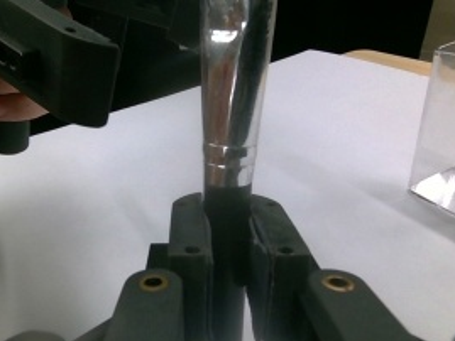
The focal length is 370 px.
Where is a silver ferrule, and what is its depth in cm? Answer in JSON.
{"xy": [229, 97], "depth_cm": 7.1}
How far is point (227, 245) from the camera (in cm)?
8.3
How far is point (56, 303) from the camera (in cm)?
23.7
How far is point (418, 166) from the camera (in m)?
0.249
